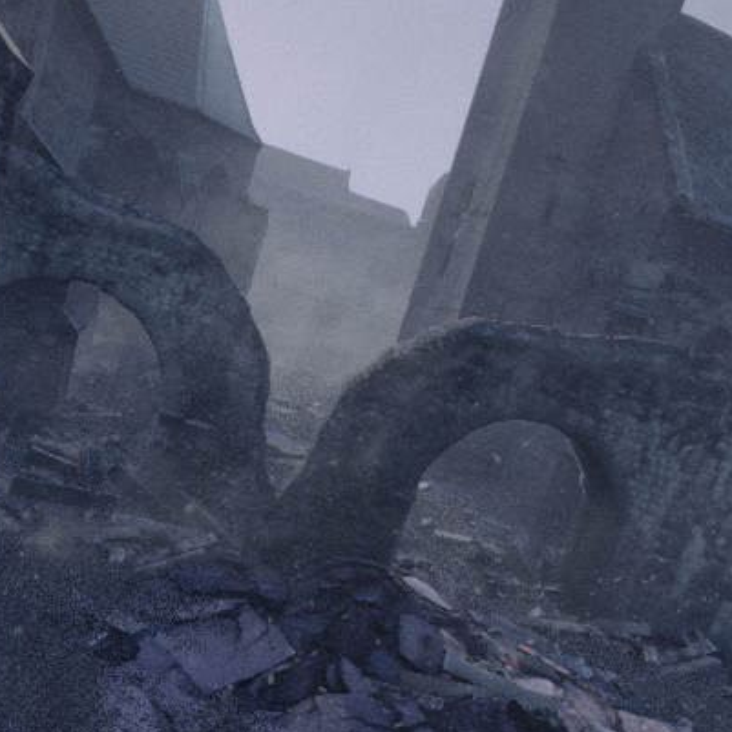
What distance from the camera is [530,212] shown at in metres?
14.0

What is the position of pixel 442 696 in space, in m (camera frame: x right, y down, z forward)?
(0.69, 3.08, 5.53)

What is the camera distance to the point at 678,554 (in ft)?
28.5

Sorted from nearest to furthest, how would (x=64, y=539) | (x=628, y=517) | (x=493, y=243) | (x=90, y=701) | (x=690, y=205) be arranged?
1. (x=90, y=701)
2. (x=64, y=539)
3. (x=628, y=517)
4. (x=690, y=205)
5. (x=493, y=243)

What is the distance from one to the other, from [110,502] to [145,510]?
21.1 inches

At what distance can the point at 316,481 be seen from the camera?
7449 mm

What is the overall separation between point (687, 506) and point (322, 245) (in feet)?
97.4

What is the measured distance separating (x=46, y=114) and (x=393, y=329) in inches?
1015

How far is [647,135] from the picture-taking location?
1320 cm

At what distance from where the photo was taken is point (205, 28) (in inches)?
708

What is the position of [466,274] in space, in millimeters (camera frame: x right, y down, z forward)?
(2334, -2176, 14090)

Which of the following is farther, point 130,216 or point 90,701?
point 130,216

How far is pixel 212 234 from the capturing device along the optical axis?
62.0ft

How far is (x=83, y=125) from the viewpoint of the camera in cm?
1345

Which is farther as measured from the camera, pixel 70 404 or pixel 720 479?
pixel 70 404

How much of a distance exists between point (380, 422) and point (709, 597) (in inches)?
227

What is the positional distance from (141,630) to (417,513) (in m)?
6.15

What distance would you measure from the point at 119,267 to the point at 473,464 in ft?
33.1

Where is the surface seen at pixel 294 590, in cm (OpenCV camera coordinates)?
(-86, 265, 687)

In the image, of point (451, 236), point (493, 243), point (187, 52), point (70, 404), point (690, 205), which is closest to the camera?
point (70, 404)

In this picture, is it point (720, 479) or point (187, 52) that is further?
point (187, 52)

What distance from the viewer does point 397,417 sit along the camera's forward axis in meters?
7.46

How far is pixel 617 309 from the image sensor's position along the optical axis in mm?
11392
